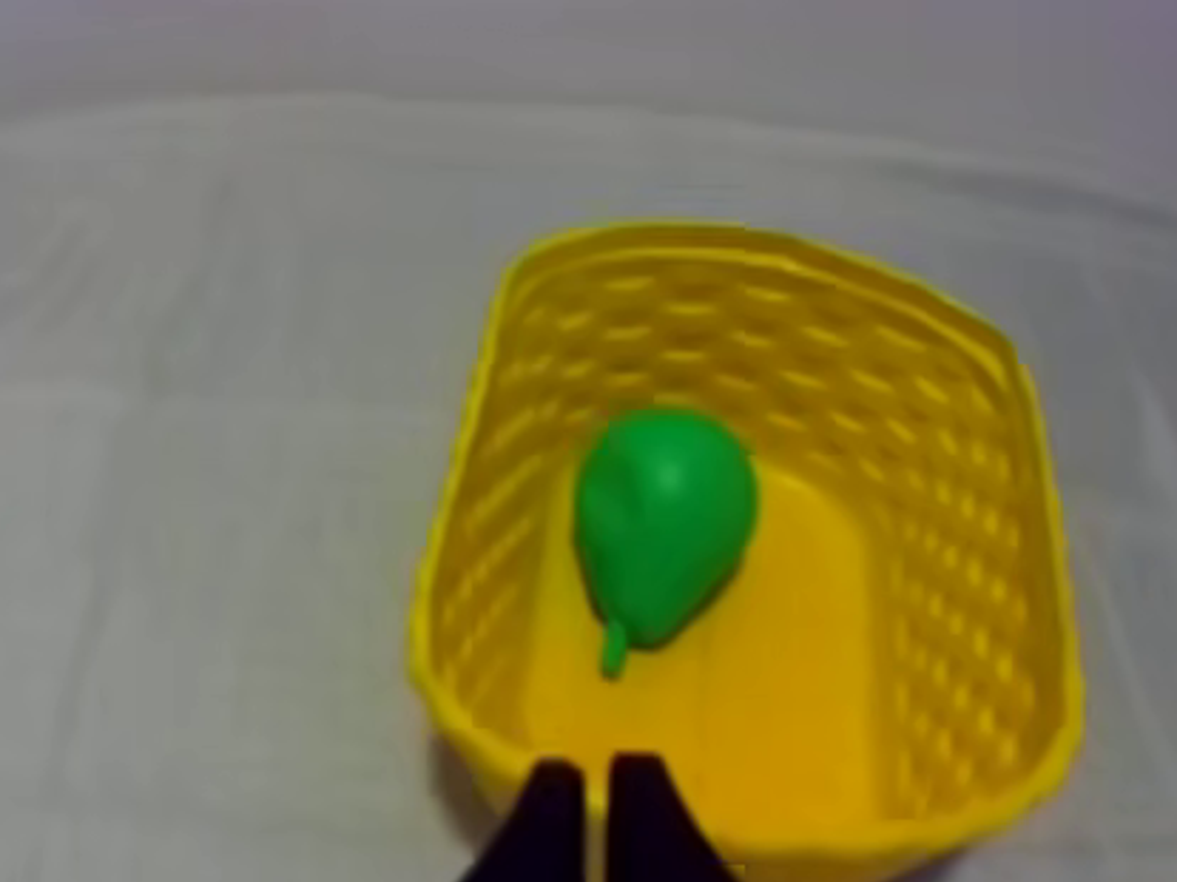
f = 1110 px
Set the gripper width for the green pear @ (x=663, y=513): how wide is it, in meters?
0.059 meters
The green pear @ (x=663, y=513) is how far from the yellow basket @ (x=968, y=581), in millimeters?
104 millimeters
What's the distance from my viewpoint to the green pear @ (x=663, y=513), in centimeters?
35.3 centimeters
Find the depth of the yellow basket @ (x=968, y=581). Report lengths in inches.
14.1 inches
